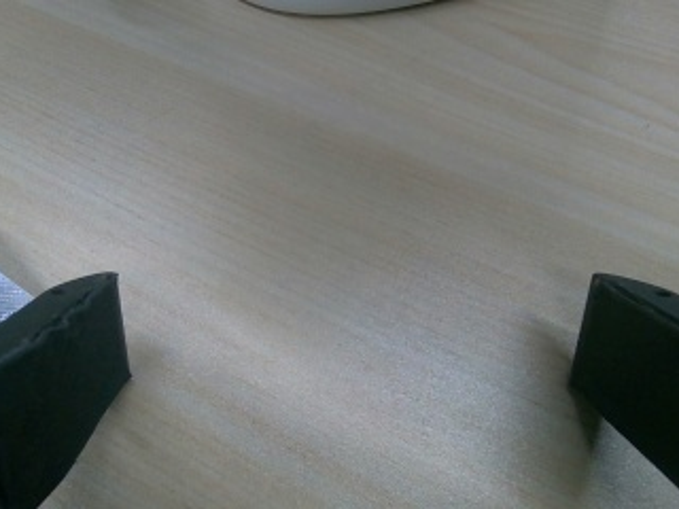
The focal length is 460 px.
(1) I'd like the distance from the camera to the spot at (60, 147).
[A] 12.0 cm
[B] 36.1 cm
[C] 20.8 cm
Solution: [A] 12.0 cm
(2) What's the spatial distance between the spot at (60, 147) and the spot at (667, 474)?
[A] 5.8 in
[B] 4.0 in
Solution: [A] 5.8 in
